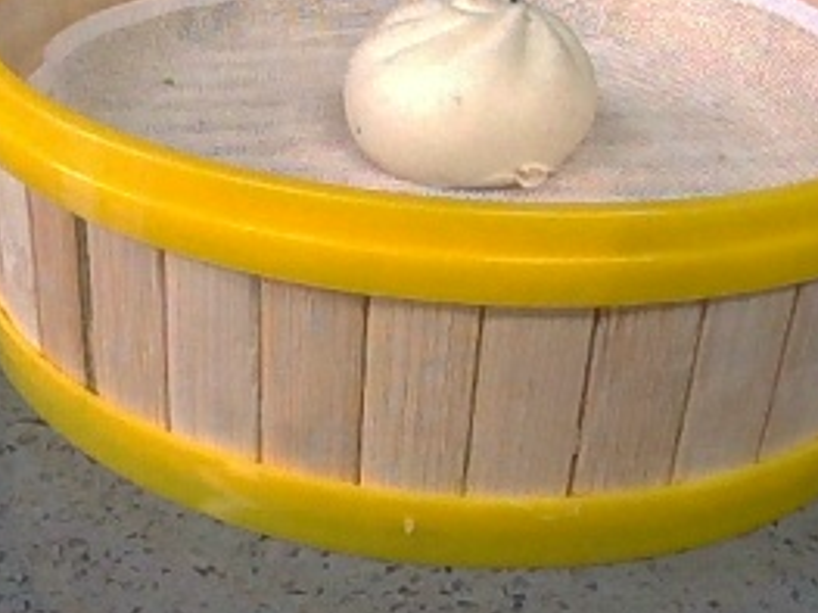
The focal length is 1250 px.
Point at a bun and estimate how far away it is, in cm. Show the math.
Location: (471, 85)
Endpoints: (342, 101), (596, 78)
Size in the image = √((596 − 342)² + (101 − 78)²) = 255 px
True size ≈ 5.9 cm
Depth = focal length × true size / size in the image = 1250 × 5.9 / 255 = 28.9 cm
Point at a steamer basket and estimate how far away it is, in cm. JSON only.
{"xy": [412, 381], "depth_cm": 19.4}
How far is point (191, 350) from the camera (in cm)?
20.4
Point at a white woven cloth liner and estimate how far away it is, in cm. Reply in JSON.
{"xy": [194, 70], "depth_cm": 32.9}
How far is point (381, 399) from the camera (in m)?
0.196
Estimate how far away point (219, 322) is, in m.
0.198
